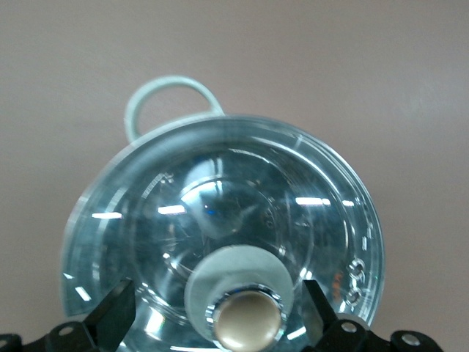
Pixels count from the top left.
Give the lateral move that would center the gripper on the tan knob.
Right: 17 mm
